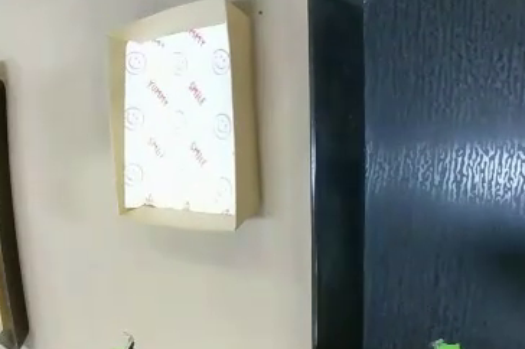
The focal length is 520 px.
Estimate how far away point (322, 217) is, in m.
0.279
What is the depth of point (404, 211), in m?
0.271
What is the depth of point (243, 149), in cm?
32.1
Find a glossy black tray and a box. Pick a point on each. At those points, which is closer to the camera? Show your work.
Glossy black tray: pixel (522, 111), depth ≈ 22.3 cm
Box: pixel (182, 100), depth ≈ 37.6 cm
Compare the depths: 22.3 < 37.6
Closer: glossy black tray
